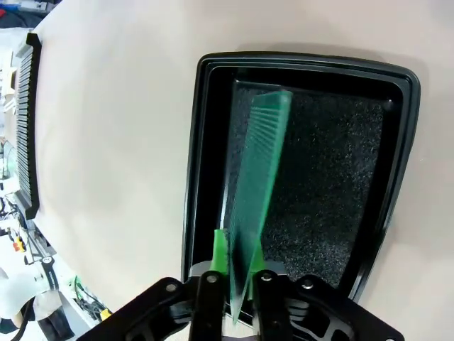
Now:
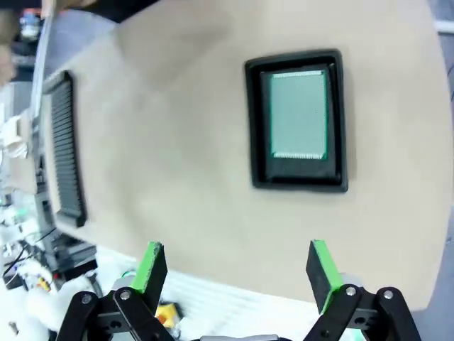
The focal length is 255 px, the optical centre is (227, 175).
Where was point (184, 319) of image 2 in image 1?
hidden
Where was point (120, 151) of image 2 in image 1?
[61, 151]
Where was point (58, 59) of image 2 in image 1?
hidden
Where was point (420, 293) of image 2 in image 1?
out of view
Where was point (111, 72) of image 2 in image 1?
[65, 44]
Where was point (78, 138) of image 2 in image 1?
[35, 117]
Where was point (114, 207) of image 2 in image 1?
[57, 212]
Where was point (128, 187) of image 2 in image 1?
[67, 198]
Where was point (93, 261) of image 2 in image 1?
hidden
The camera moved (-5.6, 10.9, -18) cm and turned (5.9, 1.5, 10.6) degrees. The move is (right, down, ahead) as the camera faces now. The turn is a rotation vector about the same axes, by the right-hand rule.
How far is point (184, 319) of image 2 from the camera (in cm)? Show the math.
In image 1: hidden, so can't triangulate
Depth by eye: about 78.3 cm
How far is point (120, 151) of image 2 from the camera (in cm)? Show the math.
In image 1: (61, 151)
Lens distortion: too large to triangulate
Depth by eye: about 56.3 cm
